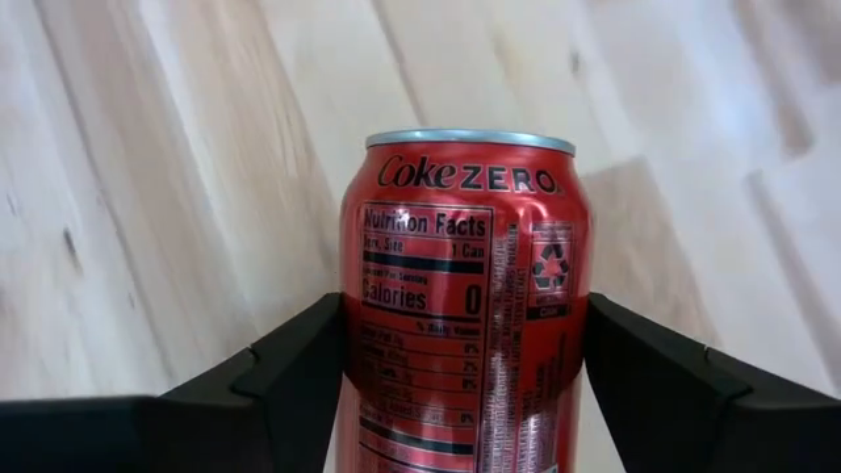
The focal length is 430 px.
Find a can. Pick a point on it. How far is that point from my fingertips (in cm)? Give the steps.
Where the fingertips would meet: pixel (463, 314), depth ≈ 11.0 cm
Can: pixel (468, 238), depth ≈ 8.0 cm
Forward = object depth − fingertip depth = 8.0 − 11.0 = -3.0 cm
Right of the fingertips ≈ -0.2 cm
Down from the fingertips ≈ -1.9 cm
Total distance = √(forward² + right² + down²) = √((-3.0)² + (-0.2)² + (-1.9)²) = 3.6 cm
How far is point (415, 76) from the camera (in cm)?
17.7
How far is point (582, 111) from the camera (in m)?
0.18
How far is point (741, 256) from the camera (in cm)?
18.4
